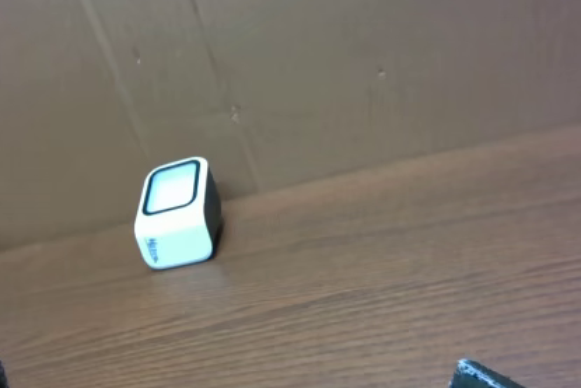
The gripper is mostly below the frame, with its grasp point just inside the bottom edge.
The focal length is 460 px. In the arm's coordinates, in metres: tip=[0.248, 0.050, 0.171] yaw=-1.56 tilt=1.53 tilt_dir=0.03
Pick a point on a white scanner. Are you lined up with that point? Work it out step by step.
White scanner: at (177, 213)
Spot straight below the gripper: below the picture
Error right in the picture ~ -0.108 m
Error up in the picture ~ 0.398 m
Picture right, in the arm's axes = (cos(yaw), sin(yaw)) = (cos(-1.56), sin(-1.56)) = (0.011, -1.000)
Picture up, in the arm's axes = (-sin(yaw), cos(yaw)) = (1.000, 0.011)
Move = error right * picture right + error up * picture up = -0.108 * (0.011, -1.000) + 0.398 * (1.000, 0.011) = (0.397, 0.112) m
New position = tip + move = (0.248, 0.050) + (0.397, 0.112) = (0.645, 0.162) m
Distance to move = sqrt(0.397**2 + 0.112**2) = 0.412 m
Lined up (within 0.02 m)? 0.412 >= 0.02, so no
